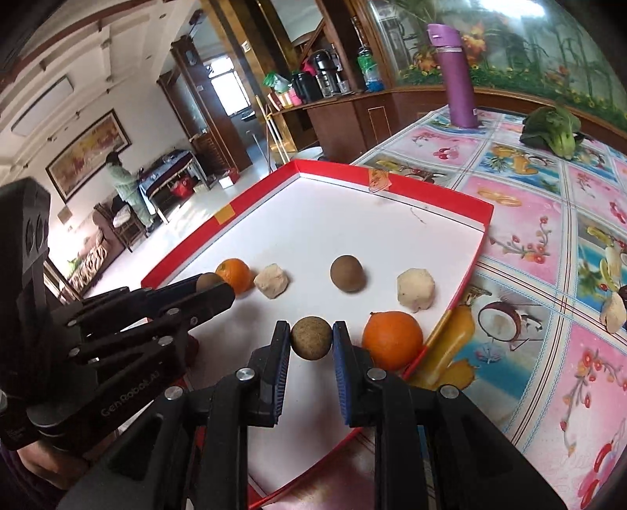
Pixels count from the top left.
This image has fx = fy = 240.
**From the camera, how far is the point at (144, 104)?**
~2.99 m

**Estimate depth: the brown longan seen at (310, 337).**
~0.11 m

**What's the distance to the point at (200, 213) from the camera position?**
~2.73 m

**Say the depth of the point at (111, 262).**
~2.96 m

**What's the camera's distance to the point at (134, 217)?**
~2.86 m

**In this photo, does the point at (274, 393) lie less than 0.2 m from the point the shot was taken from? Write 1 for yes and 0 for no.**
1

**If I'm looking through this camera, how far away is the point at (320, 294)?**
~0.18 m

